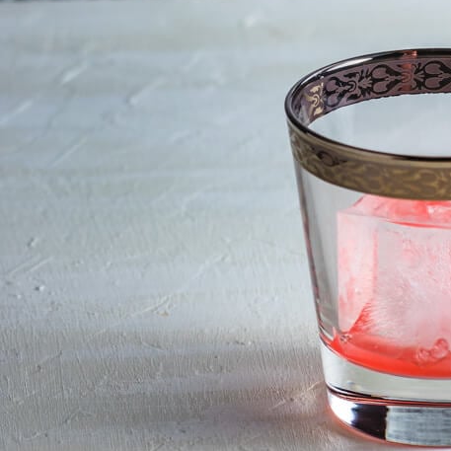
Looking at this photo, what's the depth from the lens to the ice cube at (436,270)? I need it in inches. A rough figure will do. I'd say 19 in.
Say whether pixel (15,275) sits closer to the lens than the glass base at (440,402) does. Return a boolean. false
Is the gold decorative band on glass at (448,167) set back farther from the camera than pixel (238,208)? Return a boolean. false
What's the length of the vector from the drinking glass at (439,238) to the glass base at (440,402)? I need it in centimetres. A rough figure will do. About 5 cm.
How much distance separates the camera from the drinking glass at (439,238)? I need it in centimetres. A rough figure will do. Somewhere near 48 cm.
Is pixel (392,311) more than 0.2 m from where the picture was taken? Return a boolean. true
